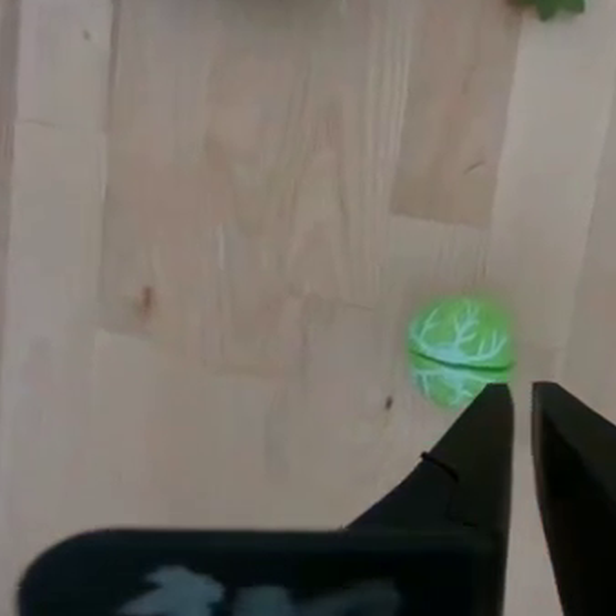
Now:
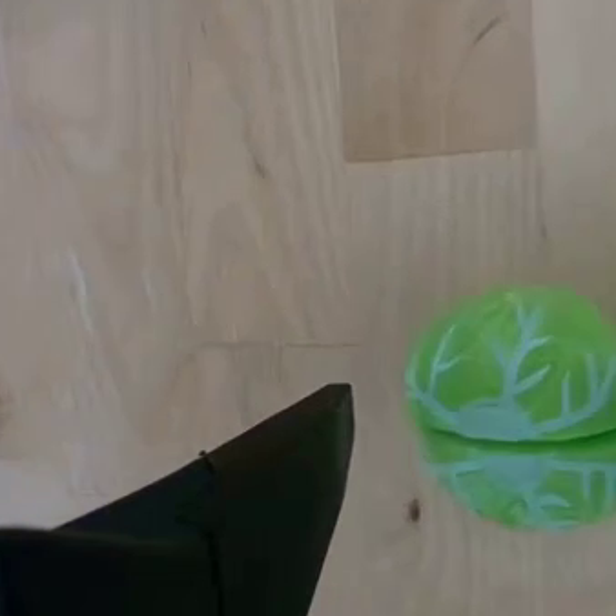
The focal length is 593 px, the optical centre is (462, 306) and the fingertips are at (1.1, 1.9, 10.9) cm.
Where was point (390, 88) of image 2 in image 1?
[421, 181]
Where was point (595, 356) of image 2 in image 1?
[497, 332]
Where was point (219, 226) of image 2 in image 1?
[312, 233]
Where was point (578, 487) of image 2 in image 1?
[479, 389]
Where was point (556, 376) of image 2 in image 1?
[479, 338]
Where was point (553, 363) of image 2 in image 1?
[478, 332]
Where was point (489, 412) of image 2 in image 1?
[447, 348]
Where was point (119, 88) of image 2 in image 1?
[271, 145]
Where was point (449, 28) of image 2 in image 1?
[455, 160]
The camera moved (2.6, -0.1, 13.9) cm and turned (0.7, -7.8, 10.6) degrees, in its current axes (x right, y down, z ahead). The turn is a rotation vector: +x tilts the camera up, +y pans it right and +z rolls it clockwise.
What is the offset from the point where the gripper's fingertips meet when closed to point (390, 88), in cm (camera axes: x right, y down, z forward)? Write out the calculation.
Match in image 1: (421, 181)
Lens distortion: small
Without the rotation = (421, 181) rotated by (-0.7, 7.8, -10.6) degrees = (480, 191)
Disparity in y = 191 − 88 = 103 px
Pixels from centre = 191 − 306 = -115 px
Depth = (focal length × move down − pixels from centre × move ahead) / disparity = (593 × (-0.1) − (-115) × 13.9) / 103 = (-59.3 − (-1598.5)) / 103 = 1539.2 / 103 = 14.9 cm
Right of the camera = (x − centre x) × depth / focal length = (390 − 462) × 14.9 / 593 = -1.8 cm
Down from the camera = (y − centre y) × depth / focal length = (88 − 306) × 14.9 / 593 = -5.5 cm
From the fingertips = (right, down, depth) − fingertips = (-1.8, -5.5, 14.9) − (1.1, 1.9, 10.9) = (-2.9, -7.4, 4.0) cm
Is that point where the fingertips would close? no
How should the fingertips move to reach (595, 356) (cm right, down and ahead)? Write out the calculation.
Match in image 1: (497, 332)
Lens distortion: small
Without the rotation = (497, 332) rotated by (-0.7, 7.8, -10.6) degrees = (584, 325)
Disparity in y = 325 − 356 = -31 px
Pixels from centre = 325 − 306 = 19 px
Depth = (focal length × move down − pixels from centre × move ahead) / disparity = (593 × (-0.1) − 19 × 13.9) / (-31) = (-59.3 − 264.1) / (-31) = -323.4 / (-31) = 10.4 cm
Right of the camera = (x − centre x) × depth / focal length = (595 − 462) × 10.4 / 593 = 2.3 cm
Down from the camera = (y − centre y) × depth / focal length = (356 − 306) × 10.4 / 593 = 0.9 cm
From the fingertips = (right, down, depth) − fingertips = (2.3, 0.9, 10.4) − (1.1, 1.9, 10.9) = (1.2, -1.0, -0.5) cm
Is that point where the fingertips would close? maybe
